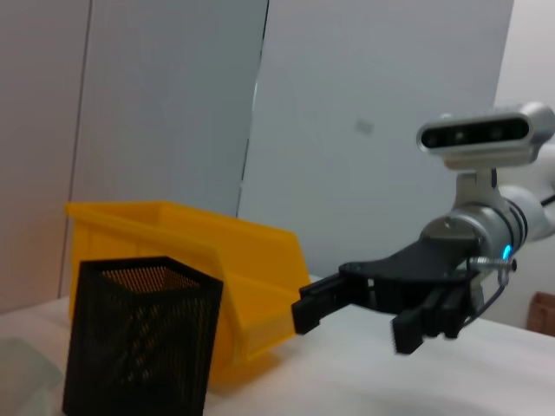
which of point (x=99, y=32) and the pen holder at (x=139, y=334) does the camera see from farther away point (x=99, y=32)
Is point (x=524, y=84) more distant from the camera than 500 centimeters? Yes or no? no
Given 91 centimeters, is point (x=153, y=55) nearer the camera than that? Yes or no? yes
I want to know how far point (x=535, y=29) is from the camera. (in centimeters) 219.5 centimeters
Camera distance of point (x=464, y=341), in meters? 0.652 meters
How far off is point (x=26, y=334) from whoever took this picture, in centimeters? 48.8 centimeters
